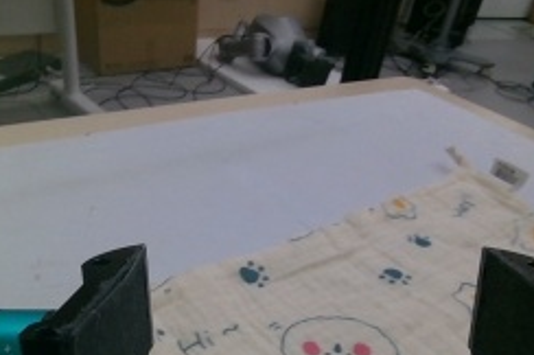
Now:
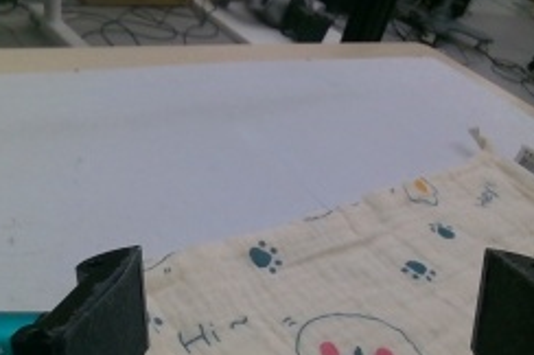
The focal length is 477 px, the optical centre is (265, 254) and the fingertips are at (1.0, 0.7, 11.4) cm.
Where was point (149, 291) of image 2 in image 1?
[152, 307]
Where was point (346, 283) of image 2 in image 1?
[328, 291]
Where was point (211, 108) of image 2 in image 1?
[207, 154]
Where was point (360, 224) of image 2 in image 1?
[340, 241]
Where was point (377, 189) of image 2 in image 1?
[357, 210]
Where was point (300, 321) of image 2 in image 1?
[285, 325]
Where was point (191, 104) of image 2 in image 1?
[190, 152]
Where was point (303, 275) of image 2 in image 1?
[288, 287]
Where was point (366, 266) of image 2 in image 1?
[346, 275]
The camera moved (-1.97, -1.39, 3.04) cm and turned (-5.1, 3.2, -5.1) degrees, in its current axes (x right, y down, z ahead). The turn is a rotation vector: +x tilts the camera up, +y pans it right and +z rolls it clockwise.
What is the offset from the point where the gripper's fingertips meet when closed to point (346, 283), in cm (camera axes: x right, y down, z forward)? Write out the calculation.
Same point in image 1: (328, 291)
Lens distortion: small
Corrected for the turn = (328, 291) rotated by (5.1, -3.2, 5.1) degrees = (299, 253)
Shift in x = 299 - 346 = -47 px
Pixels from centre = 299 - 265 = 34 px
Depth = (focal length * move right - pixels from centre * move ahead) / shift = (477 * (-1.97) - 34 * 3.04) / (-47) = (-939.69 - 103.36) / (-47) = -1043.05 / (-47) = 22.2 cm
Right of the camera = (x - centre x) * depth / focal length = (346 - 265) * 22.2 / 477 = 3.8 cm
Down from the camera = (y - centre y) * depth / focal length = (283 - 254) * 22.2 / 477 = 1.3 cm
Offset = (right, down, depth) - fingertips = (3.8, 1.3, 22.2) - (1.0, 0.7, 11.4) = (2.8, 0.6, 10.8) cm
Would the fingertips close on that exact spot? no
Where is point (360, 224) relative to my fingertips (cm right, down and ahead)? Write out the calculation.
Same point in image 1: (340, 241)
Lens distortion: small
Corrected for the turn = (340, 241) rotated by (5.1, -3.2, 5.1) degrees = (316, 204)
Shift in x = 316 - 360 = -44 px
Pixels from centre = 316 - 265 = 51 px
Depth = (focal length * move right - pixels from centre * move ahead) / shift = (477 * (-1.97) - 51 * 3.04) / (-44) = (-939.69 - 155.04) / (-44) = -1094.73 / (-44) = 24.9 cm
Right of the camera = (x - centre x) * depth / focal length = (360 - 265) * 24.9 / 477 = 5.0 cm
Down from the camera = (y - centre y) * depth / focal length = (224 - 254) * 24.9 / 477 = -1.6 cm
Offset = (right, down, depth) - fingertips = (5.0, -1.6, 24.9) - (1.0, 0.7, 11.4) = (4.0, -2.3, 13.5) cm
Would the fingertips close on that exact spot? no
